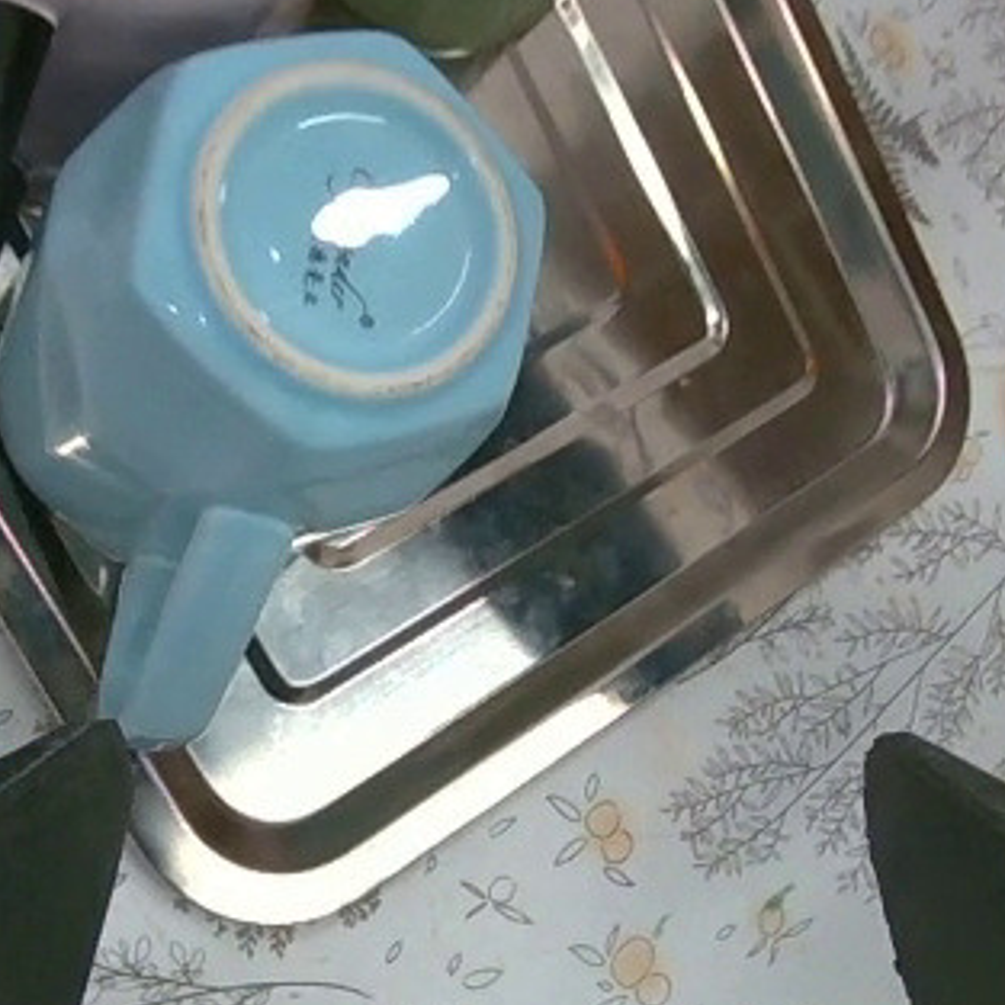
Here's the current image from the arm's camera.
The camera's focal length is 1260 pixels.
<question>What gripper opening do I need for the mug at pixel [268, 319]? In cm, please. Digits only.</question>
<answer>6.6</answer>
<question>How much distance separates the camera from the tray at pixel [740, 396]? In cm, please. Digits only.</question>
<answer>33.5</answer>
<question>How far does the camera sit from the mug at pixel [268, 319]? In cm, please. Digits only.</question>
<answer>16.6</answer>
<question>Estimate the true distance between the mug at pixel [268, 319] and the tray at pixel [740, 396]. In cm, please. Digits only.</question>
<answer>19.3</answer>
